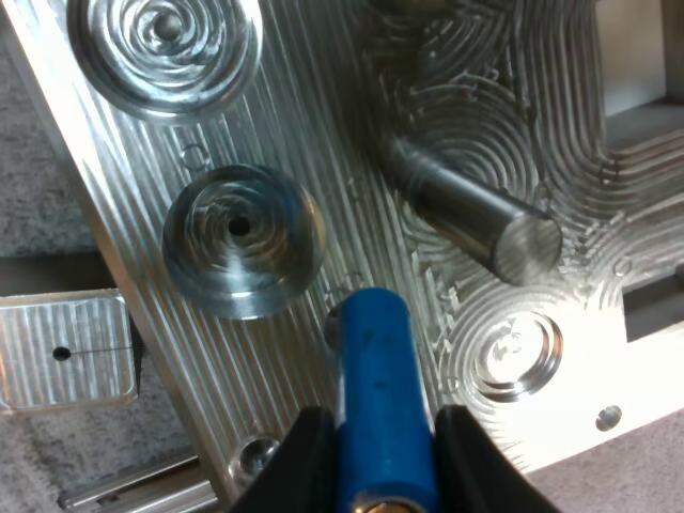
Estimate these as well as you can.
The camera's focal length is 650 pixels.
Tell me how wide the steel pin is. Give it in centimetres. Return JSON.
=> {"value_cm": 1.6}
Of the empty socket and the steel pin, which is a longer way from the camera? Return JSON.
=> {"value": "empty socket"}
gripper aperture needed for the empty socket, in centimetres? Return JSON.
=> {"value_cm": 4.0}
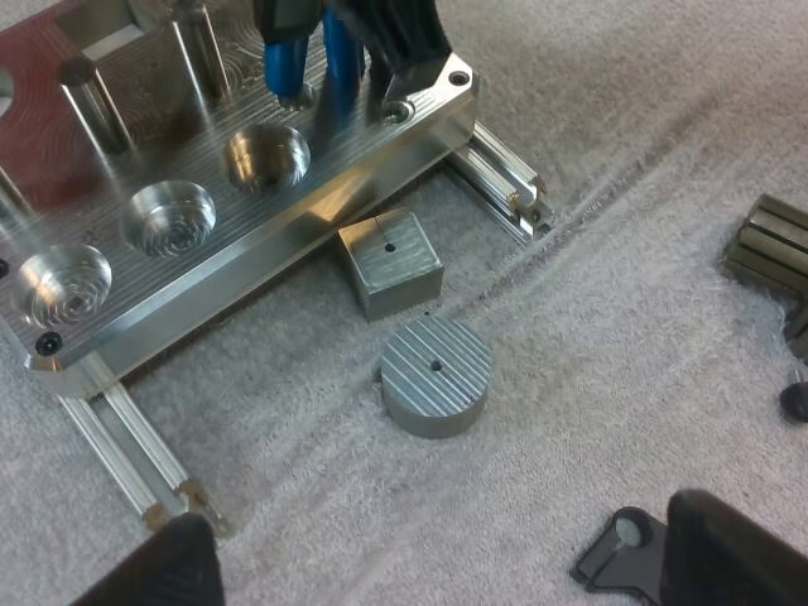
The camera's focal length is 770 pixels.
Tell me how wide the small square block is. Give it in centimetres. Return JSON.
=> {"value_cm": 4.2}
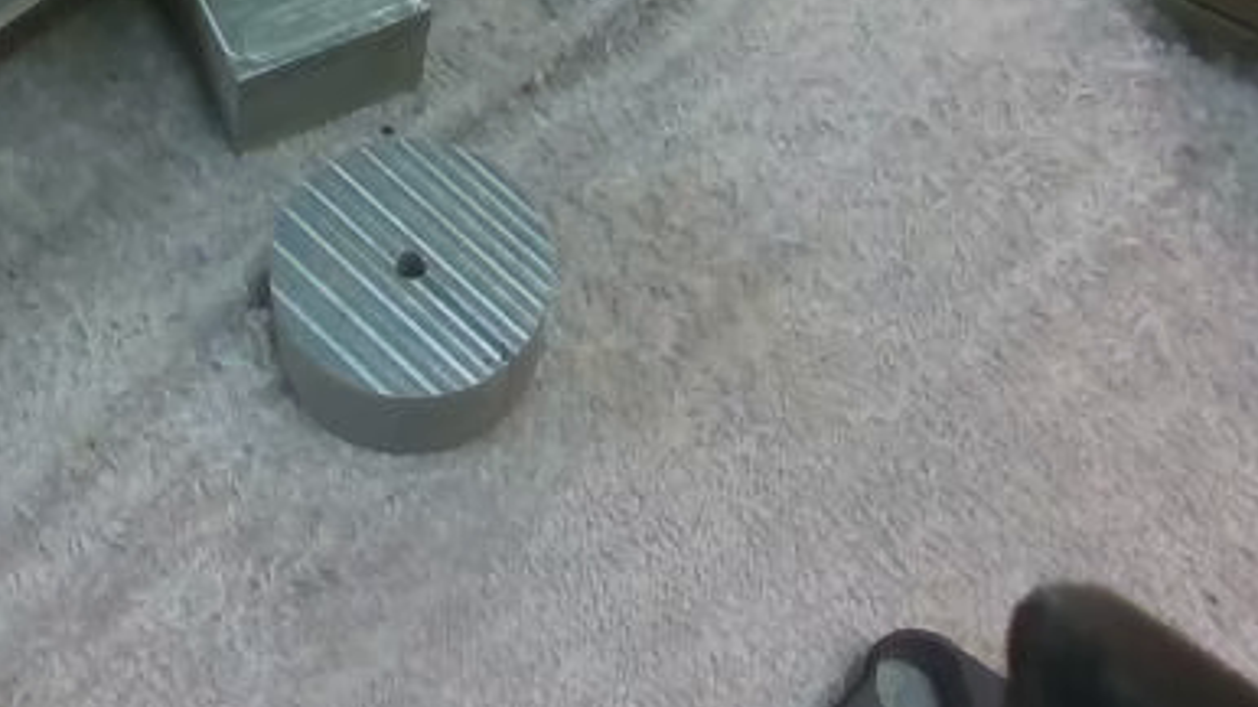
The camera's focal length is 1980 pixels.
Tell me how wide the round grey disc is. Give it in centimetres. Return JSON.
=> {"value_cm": 5.0}
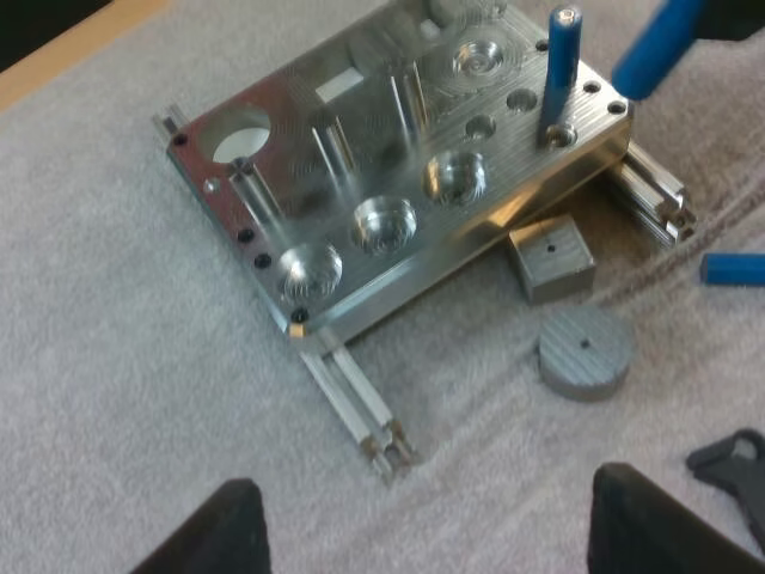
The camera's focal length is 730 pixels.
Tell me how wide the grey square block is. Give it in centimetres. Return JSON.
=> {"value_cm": 4.3}
